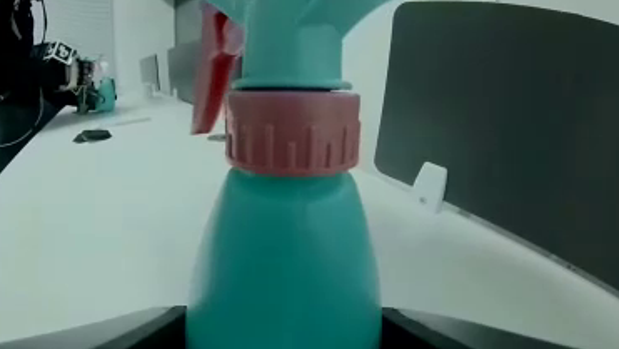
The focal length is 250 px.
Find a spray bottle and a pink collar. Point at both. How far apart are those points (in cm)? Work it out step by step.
Spray bottle: at (284, 252), depth ≈ 6.8 cm
Pink collar: at (294, 131), depth ≈ 6.5 cm
Offset in the image plane ≈ 3.3 cm
Depth offset = 6.8 − 6.5 = 0.3 cm
Straight-line distance = √(offset in the image plane² + depth offset²) = √(3.3² + 0.3²) = 3.3 cm
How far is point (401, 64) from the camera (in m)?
0.28
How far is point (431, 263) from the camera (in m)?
0.21
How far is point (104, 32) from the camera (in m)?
1.71
